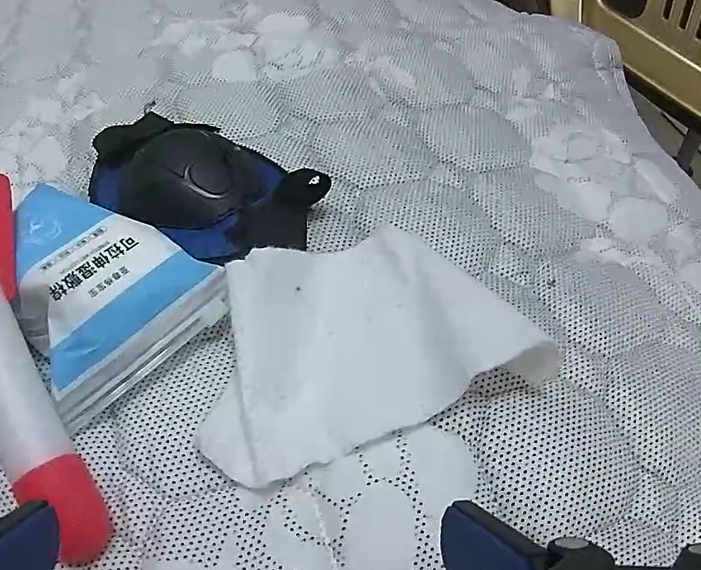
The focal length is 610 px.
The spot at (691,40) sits 56.3 cm from the camera.
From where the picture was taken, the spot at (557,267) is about 32.0 cm away.
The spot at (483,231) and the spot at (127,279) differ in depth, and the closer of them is the spot at (127,279).
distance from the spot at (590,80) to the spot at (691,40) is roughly 22.7 cm
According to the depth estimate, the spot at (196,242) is 29.7 cm from the camera.
